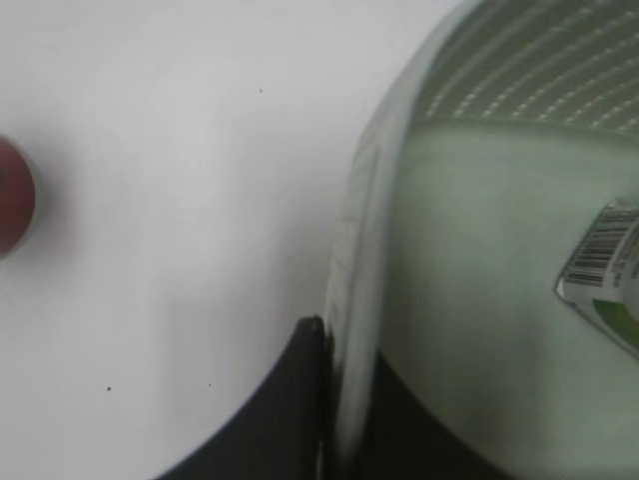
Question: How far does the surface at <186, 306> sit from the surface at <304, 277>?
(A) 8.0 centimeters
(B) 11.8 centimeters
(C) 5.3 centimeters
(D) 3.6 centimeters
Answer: C

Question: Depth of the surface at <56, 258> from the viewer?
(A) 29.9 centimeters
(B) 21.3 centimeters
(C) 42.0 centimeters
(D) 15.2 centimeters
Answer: B

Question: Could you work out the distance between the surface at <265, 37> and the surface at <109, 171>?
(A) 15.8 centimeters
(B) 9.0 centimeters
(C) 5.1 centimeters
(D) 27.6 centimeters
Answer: B

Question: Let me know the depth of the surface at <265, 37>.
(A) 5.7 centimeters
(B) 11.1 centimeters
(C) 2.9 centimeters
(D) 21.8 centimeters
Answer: D

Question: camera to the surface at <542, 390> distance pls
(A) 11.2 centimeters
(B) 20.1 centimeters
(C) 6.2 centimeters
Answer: B

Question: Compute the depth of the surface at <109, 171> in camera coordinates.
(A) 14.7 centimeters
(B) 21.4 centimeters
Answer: B

